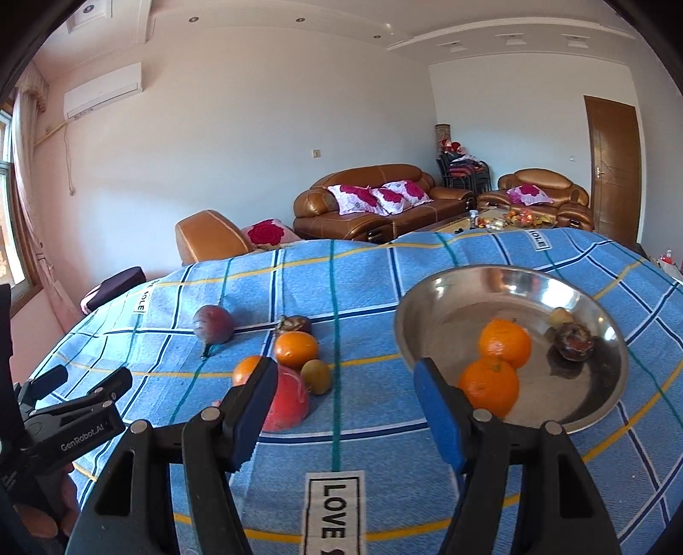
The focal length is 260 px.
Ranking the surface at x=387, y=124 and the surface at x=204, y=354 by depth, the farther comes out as the surface at x=387, y=124.
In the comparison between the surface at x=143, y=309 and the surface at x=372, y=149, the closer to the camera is the surface at x=143, y=309.
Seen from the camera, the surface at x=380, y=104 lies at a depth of 2.85 m.
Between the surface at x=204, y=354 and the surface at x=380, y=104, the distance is 3.74 m.
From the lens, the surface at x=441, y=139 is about 3.59 m away.
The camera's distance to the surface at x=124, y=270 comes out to 1.57 m.
